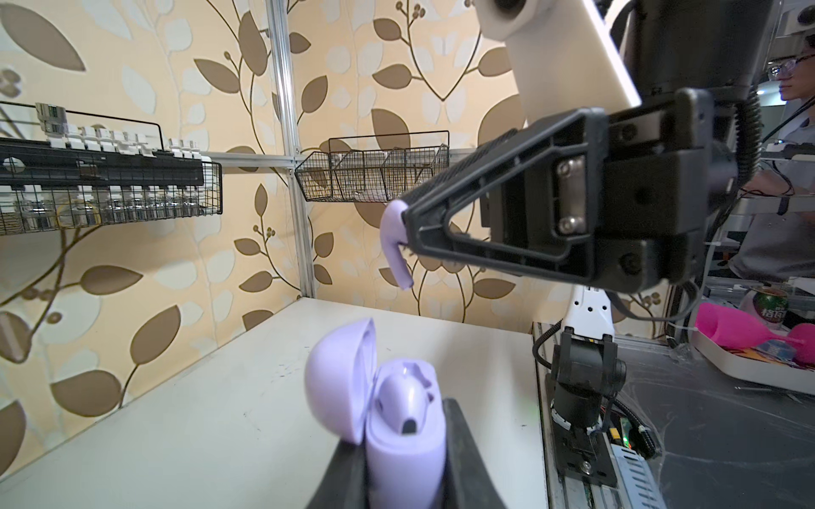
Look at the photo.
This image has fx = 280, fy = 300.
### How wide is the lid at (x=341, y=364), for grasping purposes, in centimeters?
The lid at (x=341, y=364): about 1.9cm.

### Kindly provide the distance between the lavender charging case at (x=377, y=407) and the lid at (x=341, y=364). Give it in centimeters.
It's about 1.4cm.

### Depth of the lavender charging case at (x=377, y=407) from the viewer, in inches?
Estimated at 2.8in.

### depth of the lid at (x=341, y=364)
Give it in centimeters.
The camera is 7.1cm from the lid at (x=341, y=364).

